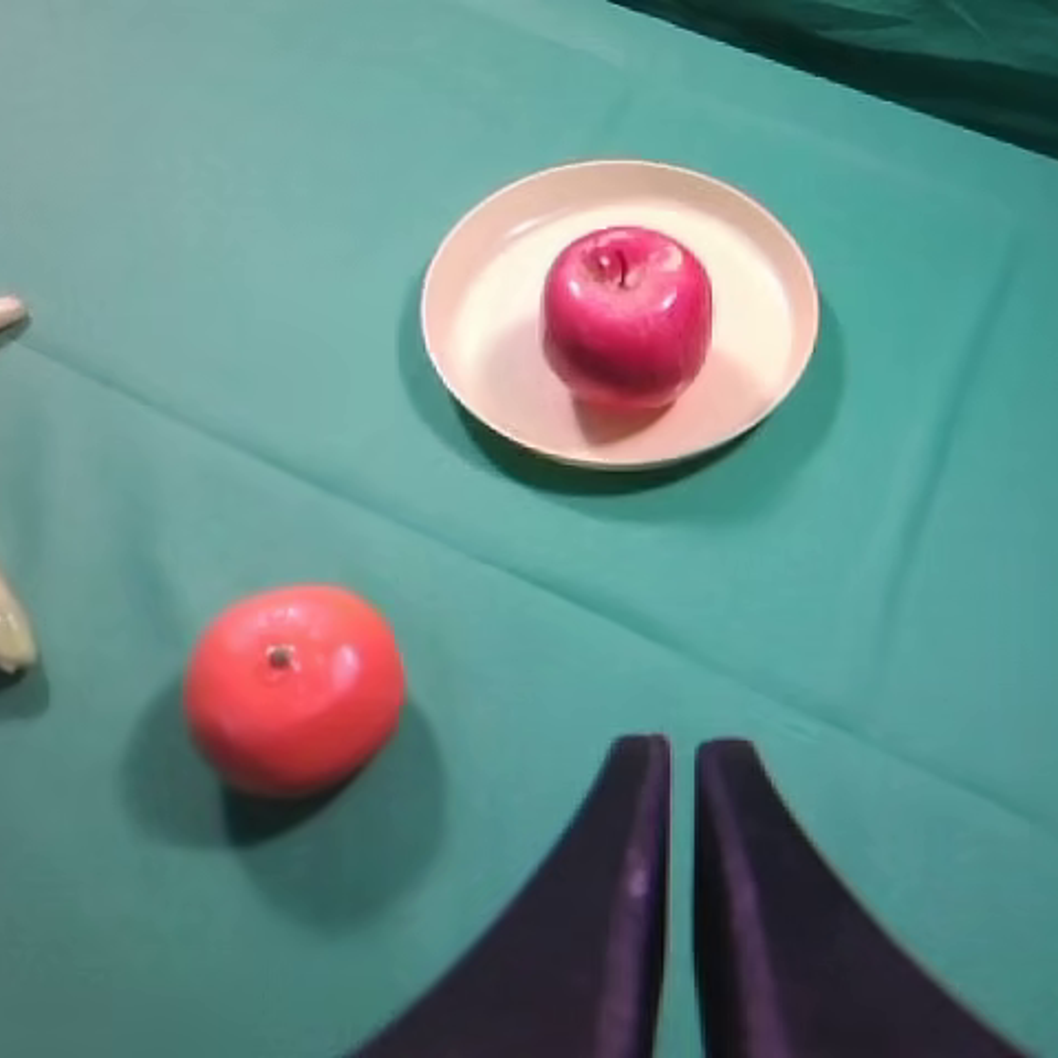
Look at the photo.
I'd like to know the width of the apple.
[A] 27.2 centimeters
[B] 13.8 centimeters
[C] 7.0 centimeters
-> [C]
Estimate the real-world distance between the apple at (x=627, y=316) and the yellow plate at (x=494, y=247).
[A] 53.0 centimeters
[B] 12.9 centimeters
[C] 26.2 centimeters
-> [B]
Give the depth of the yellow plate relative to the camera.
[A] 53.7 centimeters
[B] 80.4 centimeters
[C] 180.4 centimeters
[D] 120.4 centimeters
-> [A]
